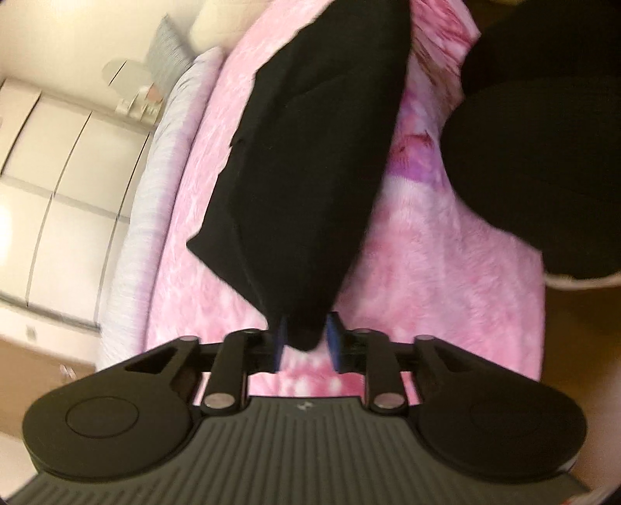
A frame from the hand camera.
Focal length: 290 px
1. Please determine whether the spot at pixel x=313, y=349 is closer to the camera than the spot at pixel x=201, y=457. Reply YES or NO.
NO.
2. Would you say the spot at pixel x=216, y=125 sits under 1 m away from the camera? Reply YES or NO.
YES.
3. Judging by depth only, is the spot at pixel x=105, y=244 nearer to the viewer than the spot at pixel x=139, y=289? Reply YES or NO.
NO.
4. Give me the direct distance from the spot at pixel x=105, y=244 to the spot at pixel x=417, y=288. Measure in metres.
2.406 m.
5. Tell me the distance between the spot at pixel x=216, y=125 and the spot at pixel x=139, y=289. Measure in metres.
0.588 m.
